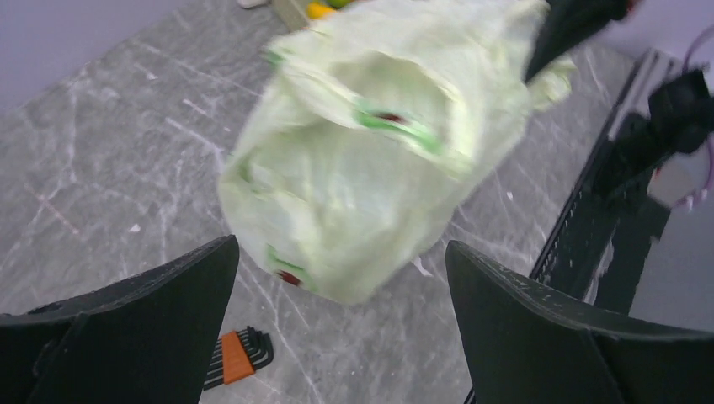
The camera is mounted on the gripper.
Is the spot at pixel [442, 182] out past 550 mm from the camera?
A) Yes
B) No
B) No
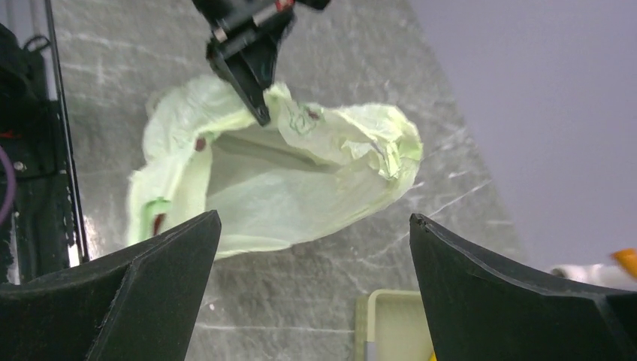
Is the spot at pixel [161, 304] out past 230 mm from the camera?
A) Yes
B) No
B) No
